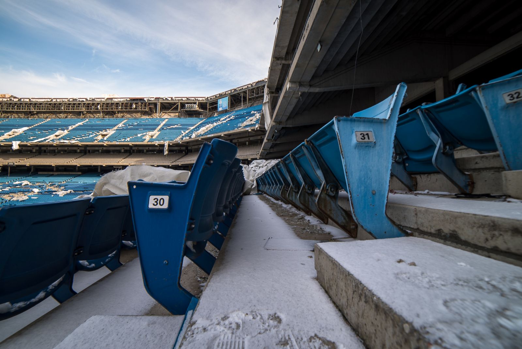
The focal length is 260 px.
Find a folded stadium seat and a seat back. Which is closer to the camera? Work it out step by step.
Folded stadium seat: pixel (178, 223), depth: about 113.4 cm
Seat back: pixel (210, 187), depth: about 133.7 cm
Comparison: 113.4 < 133.7
Closer: folded stadium seat
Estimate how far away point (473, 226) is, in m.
1.003
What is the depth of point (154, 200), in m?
1.140
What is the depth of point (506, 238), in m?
0.919
